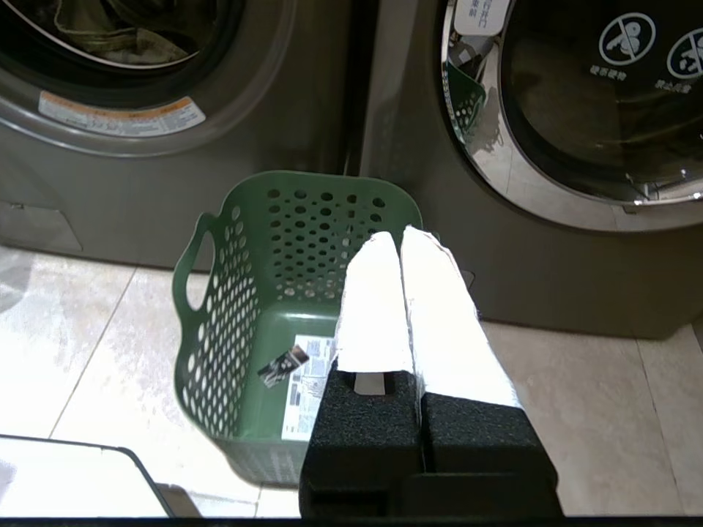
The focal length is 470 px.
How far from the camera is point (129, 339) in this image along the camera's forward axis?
846 millimetres

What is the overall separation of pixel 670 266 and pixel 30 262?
3.786 ft

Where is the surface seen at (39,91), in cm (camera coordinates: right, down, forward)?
(-44.9, -24.7, 68.5)

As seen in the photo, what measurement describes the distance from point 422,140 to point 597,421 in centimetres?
59.9

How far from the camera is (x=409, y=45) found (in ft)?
1.801

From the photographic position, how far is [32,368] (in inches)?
31.34

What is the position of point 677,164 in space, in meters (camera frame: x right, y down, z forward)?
(0.429, -0.131, 0.610)

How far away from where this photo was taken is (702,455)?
807mm

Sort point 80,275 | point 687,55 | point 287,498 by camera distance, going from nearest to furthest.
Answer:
point 687,55
point 287,498
point 80,275

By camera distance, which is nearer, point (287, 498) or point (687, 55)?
point (687, 55)

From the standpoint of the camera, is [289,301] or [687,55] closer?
[687,55]

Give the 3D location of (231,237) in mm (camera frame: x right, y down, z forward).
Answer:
(-168, -37, 669)

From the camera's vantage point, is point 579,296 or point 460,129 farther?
point 579,296

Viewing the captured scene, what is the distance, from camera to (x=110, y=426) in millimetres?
750

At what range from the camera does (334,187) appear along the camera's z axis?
2.318 feet

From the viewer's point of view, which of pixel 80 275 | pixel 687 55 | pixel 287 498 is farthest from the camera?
pixel 80 275

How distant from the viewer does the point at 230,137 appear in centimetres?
68.2

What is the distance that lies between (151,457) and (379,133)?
0.594m

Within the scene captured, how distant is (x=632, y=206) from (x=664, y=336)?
0.426 m

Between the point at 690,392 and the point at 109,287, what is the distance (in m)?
1.127

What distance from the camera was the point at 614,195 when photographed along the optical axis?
633 mm

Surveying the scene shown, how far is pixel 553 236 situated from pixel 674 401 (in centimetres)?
44.6

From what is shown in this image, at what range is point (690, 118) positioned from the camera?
0.556 metres
